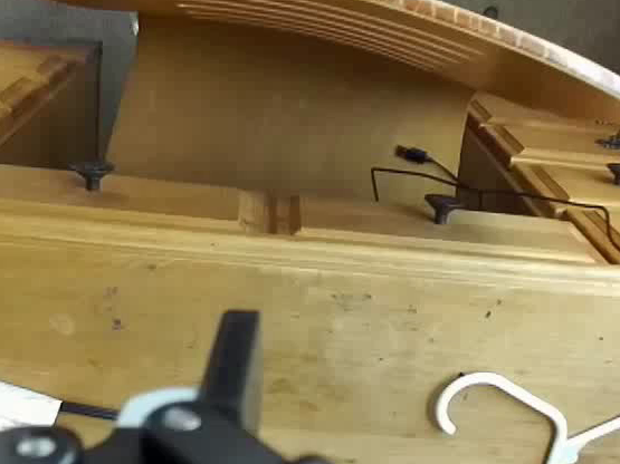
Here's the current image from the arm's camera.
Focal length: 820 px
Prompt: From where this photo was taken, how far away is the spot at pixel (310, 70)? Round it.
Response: 82 centimetres or so.

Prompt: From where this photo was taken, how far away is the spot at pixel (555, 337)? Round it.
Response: 58 centimetres or so.

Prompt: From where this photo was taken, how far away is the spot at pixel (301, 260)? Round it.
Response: 56 centimetres or so.

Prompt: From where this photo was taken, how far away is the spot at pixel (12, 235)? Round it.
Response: 55 centimetres or so.

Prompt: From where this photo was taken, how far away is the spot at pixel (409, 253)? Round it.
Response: 56 centimetres or so.

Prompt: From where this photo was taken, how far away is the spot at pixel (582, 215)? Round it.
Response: 69 centimetres or so.

